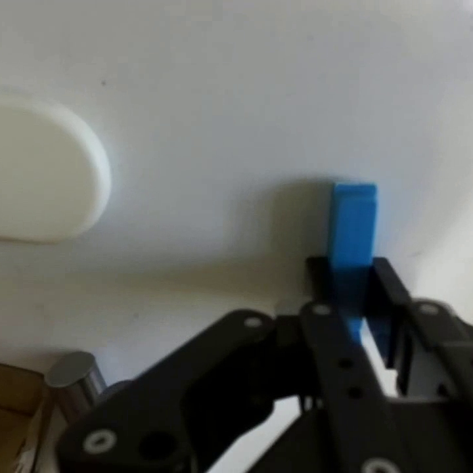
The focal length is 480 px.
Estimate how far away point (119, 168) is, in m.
0.154
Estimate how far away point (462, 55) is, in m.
0.140
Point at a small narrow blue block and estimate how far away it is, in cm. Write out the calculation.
Pixel: (351, 198)
Edges: (328, 258), (371, 262)
Size in the image = sqrt((371 - 328)**2 + (262 - 258)**2) = 43 px
Real size ~ 1.4 cm
Depth = focal length * real size / size in the image = 480 * 1.4 / 43 = 15.6 cm
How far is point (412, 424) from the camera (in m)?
0.089
